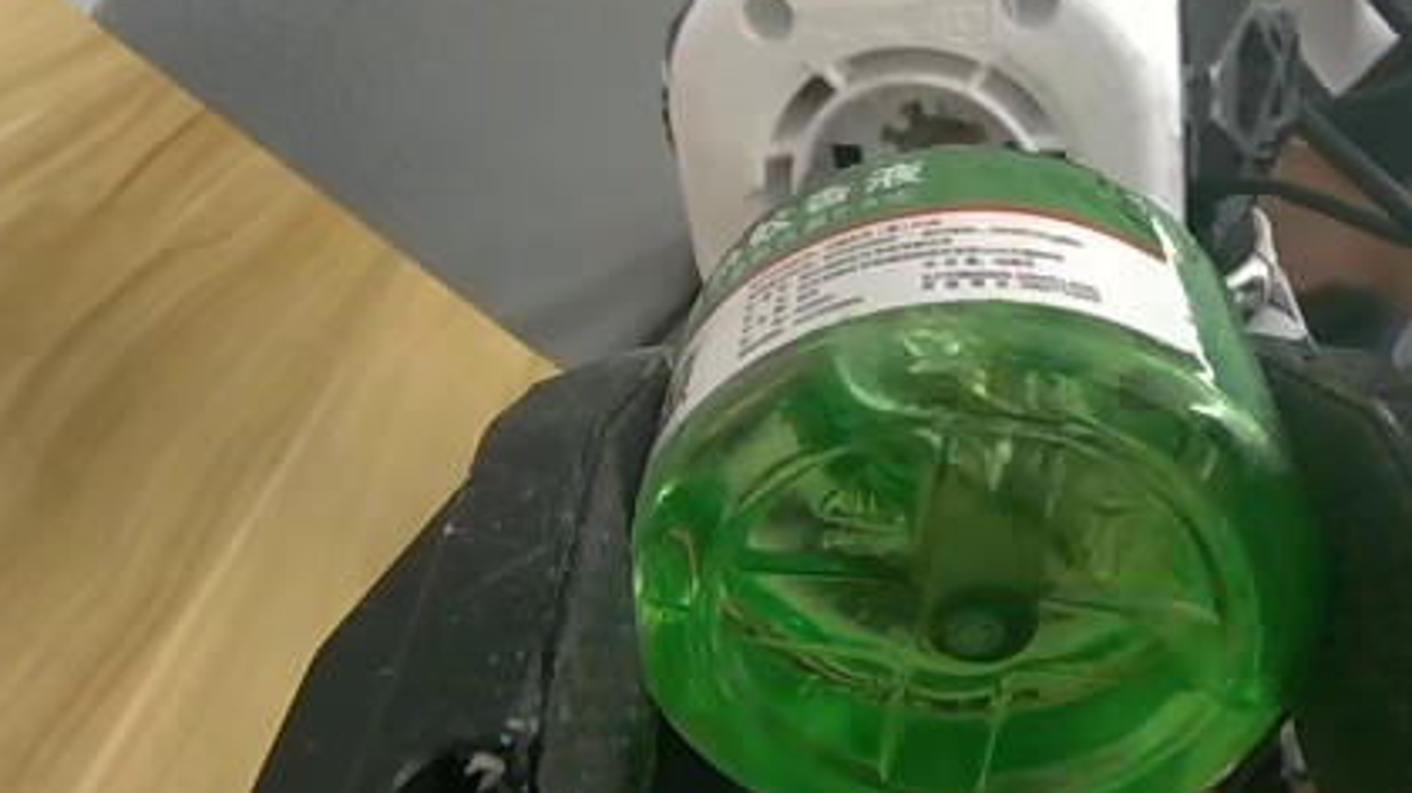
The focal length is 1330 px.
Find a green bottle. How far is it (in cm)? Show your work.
Position in the image: (979, 562)
Opposite edges: (640, 497), (1302, 497)
Apparent span = 1302 - 640 = 662 px
Real span: about 4.0 cm
Depth = focal length * real span / apparent span = 1330 * 4.0 / 662 = 8.0 cm
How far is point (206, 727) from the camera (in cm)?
33.9
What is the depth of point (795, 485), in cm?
8.1
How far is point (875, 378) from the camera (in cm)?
7.8
